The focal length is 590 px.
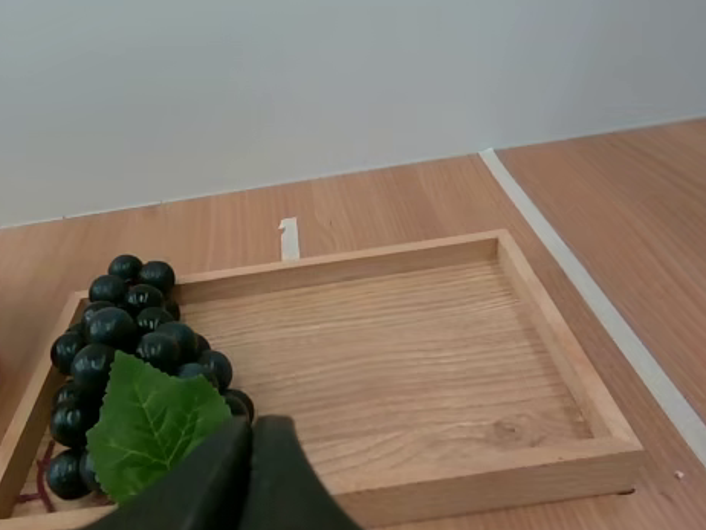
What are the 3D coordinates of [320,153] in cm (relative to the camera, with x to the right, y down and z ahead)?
(-2.7, -8.9, 47.6)

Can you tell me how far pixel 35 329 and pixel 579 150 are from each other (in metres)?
0.414

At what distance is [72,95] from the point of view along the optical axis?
42.6 cm

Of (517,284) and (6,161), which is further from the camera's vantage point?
(6,161)

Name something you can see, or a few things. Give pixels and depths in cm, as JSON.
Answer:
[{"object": "wooden tray", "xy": [427, 381], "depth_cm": 28.0}]

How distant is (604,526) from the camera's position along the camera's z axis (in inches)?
8.77

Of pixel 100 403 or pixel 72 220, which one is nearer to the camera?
pixel 100 403

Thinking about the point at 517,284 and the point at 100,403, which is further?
the point at 517,284

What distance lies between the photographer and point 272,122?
45.7 cm

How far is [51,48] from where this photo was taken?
0.406m

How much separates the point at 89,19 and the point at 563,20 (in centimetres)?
33.5

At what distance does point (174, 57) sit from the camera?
0.420 meters

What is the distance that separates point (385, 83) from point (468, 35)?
67 millimetres

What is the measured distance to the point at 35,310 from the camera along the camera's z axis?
37.5cm

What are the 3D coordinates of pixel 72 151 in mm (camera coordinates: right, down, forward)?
(-218, -88, 450)

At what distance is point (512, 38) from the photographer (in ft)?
1.452

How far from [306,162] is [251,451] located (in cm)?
39.5

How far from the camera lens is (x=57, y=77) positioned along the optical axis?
41.8 cm
